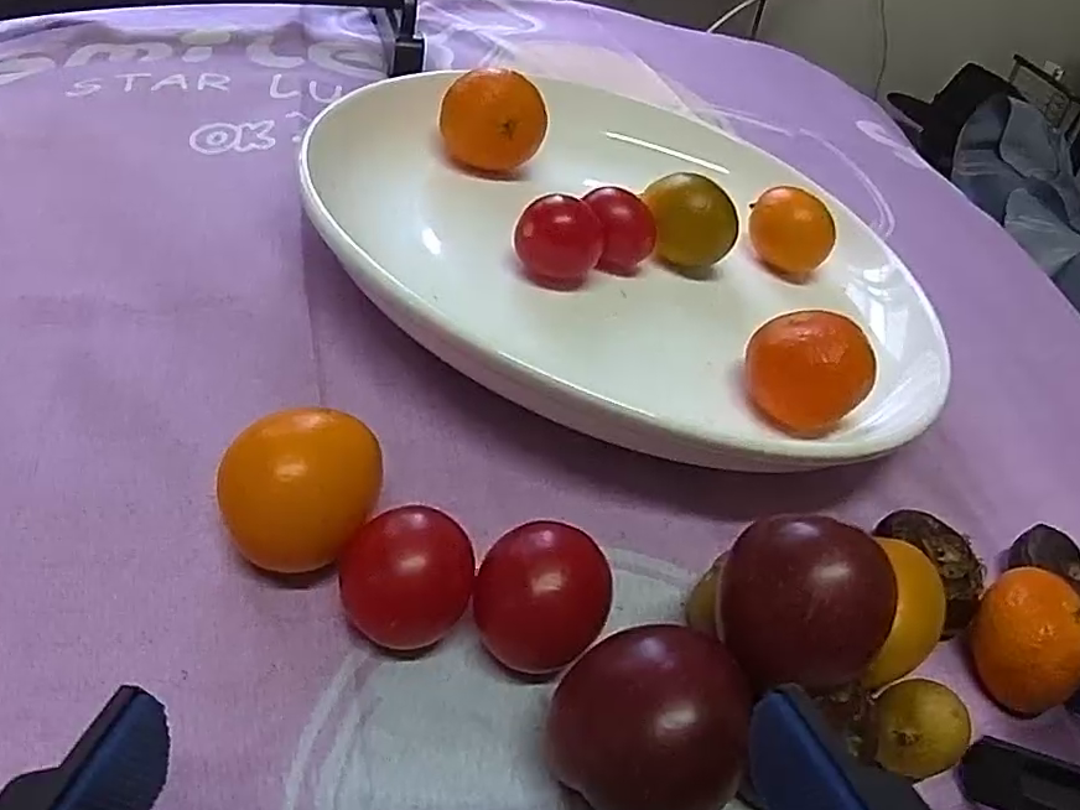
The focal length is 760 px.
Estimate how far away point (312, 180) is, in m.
0.225
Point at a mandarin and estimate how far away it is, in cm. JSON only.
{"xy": [1033, 638], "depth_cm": 16.5}
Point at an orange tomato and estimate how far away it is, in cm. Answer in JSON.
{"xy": [299, 487], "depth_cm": 15.7}
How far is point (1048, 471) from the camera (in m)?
0.259
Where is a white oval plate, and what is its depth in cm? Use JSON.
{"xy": [420, 258], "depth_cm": 25.5}
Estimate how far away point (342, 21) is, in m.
0.435
